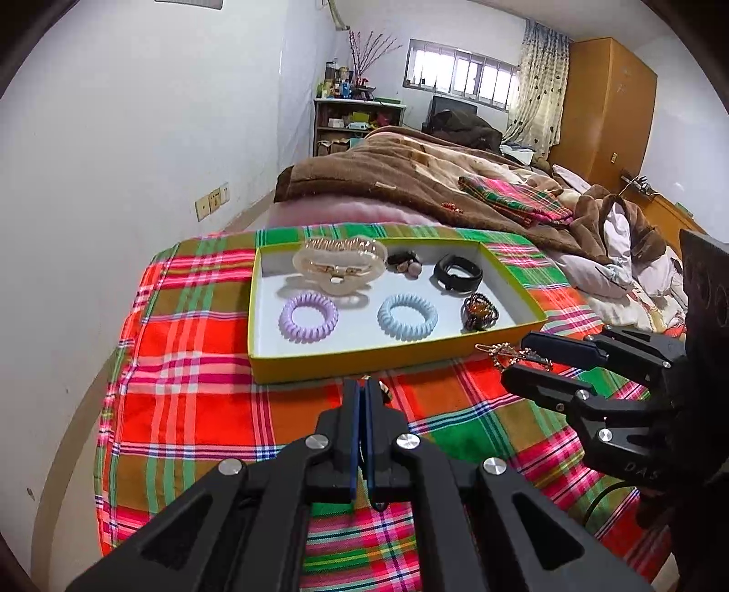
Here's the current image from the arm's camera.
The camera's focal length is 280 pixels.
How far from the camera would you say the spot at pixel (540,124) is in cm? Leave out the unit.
171.1

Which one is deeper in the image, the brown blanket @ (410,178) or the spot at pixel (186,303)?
brown blanket @ (410,178)

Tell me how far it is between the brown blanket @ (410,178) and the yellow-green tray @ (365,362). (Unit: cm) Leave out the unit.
53.5

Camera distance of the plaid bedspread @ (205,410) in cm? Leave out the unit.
17.1

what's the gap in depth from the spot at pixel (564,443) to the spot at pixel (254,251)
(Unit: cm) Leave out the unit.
15.2

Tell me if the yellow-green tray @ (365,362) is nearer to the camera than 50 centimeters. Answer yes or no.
yes

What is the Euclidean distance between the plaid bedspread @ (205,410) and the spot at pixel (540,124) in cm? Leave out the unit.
294.3

